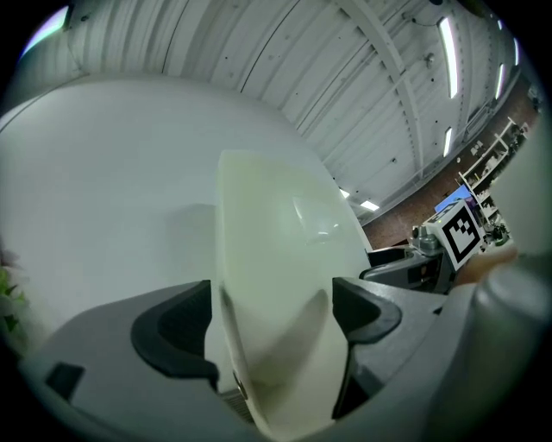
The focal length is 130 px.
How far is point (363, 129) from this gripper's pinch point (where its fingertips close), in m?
2.364

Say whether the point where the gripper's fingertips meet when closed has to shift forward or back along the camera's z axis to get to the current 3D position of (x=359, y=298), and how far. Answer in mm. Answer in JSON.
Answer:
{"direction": "back", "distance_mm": 59}

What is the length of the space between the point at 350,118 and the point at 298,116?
0.767 metres

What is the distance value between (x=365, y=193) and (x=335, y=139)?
2.074 m

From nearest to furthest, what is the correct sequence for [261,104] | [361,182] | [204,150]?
[204,150]
[261,104]
[361,182]

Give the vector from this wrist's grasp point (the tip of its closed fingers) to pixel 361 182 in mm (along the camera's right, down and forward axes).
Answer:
(1930, -892, 2486)

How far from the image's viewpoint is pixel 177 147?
0.731ft

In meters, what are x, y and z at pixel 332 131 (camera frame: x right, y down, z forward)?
(0.777, -1.222, 1.528)

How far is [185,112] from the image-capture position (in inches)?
12.22

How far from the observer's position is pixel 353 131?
5.053ft

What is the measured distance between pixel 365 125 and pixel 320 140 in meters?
0.759

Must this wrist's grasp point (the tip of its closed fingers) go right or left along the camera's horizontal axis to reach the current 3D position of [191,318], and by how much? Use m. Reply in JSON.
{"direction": "left", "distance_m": 0.051}

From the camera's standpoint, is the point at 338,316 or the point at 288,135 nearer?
the point at 338,316

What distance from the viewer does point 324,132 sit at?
1531 mm

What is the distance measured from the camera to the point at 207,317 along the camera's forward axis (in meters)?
0.063

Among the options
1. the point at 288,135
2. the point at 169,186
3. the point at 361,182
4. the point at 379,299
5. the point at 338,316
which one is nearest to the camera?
the point at 379,299

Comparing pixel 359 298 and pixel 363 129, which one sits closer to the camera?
pixel 359 298

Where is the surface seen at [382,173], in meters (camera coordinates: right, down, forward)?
(2.438, -1.068, 2.418)

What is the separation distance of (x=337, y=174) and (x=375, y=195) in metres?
1.947

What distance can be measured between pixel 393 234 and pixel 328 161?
3963mm

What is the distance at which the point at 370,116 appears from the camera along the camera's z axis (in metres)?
1.331

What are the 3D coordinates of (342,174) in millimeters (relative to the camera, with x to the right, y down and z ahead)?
(1288, -868, 2300)

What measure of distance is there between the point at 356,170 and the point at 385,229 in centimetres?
323.0

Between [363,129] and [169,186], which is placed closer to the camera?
[169,186]

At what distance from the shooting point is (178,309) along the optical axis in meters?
0.042

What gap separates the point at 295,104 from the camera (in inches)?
45.22

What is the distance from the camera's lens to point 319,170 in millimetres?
575
